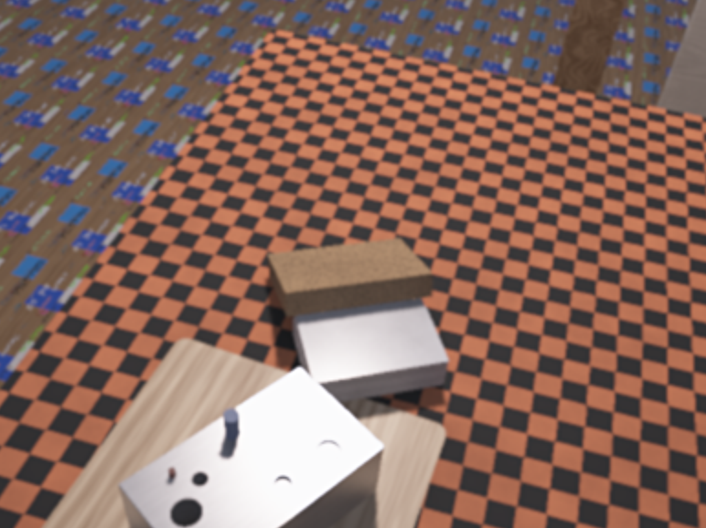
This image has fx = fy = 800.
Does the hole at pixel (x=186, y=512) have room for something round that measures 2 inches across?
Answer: no
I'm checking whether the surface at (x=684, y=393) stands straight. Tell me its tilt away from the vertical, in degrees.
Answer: 90 deg
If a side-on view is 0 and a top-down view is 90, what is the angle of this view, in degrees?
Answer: 43 deg
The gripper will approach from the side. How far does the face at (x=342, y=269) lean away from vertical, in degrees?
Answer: 68 deg
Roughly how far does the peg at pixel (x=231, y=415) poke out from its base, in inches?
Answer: 1 inch
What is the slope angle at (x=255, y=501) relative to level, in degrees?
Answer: 0 deg
